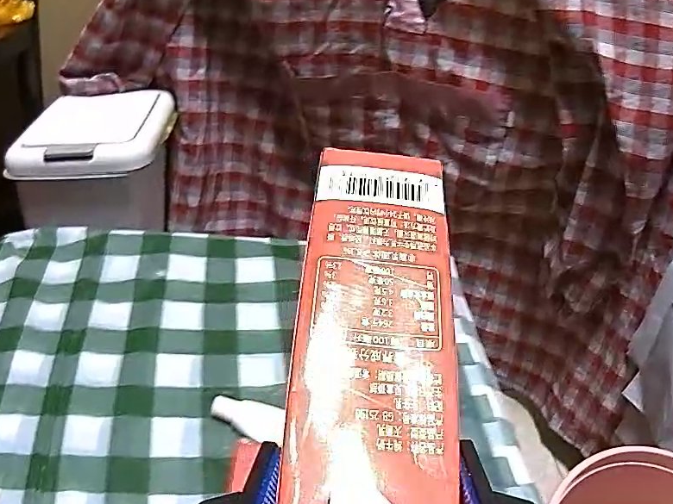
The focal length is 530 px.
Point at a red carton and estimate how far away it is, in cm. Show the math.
Position in the image: (370, 443)
Edge pixels: (292, 365), (455, 371)
Span in the image = sqrt((455 - 292)^2 + (371 - 365)^2) = 163 px
Actual span ≈ 3.6 cm
Distance = focal length * actual span / span in the image = 530 * 3.6 / 163 = 11.7 cm
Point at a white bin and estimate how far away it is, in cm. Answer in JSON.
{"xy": [92, 158], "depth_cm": 51.9}
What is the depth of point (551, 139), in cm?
58.3
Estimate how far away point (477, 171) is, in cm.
64.9
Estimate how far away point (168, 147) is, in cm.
72.3
